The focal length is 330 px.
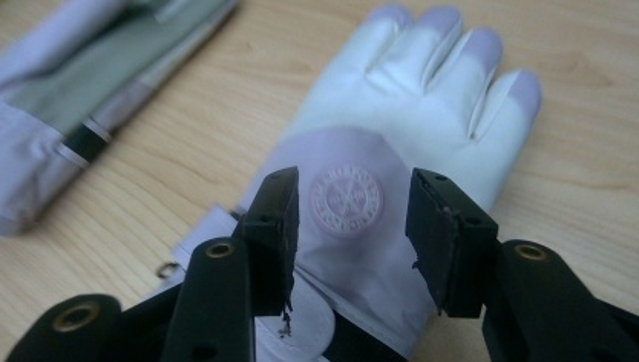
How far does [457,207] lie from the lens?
0.252 feet

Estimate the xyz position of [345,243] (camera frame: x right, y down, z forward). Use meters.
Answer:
(0.010, 0.024, 0.129)

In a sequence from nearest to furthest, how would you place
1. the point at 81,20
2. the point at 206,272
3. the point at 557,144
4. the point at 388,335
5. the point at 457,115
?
the point at 206,272 < the point at 388,335 < the point at 457,115 < the point at 557,144 < the point at 81,20

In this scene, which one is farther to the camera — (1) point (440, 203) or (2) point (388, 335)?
(2) point (388, 335)

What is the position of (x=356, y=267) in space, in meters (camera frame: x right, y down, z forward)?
(0.014, 0.032, 0.124)

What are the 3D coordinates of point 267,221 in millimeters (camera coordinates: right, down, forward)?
(-12, 9, 74)

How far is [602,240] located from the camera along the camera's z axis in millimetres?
150

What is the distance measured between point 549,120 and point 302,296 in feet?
0.537

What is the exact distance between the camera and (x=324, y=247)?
13.0cm

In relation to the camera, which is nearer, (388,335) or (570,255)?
(388,335)

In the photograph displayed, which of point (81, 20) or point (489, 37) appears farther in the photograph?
point (81, 20)

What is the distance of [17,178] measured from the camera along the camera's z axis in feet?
0.586

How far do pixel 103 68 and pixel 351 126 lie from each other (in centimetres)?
16.4

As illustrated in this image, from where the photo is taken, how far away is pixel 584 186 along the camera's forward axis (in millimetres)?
162

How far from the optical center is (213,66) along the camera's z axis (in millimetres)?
234

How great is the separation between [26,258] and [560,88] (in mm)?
318

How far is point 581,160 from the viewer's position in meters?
0.168

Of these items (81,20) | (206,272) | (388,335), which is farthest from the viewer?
(81,20)

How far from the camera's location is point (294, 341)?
0.125 meters

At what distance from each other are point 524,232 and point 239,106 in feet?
0.574

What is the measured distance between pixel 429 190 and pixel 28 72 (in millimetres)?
247

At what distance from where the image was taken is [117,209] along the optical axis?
194 millimetres

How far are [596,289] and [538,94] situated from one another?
0.089m
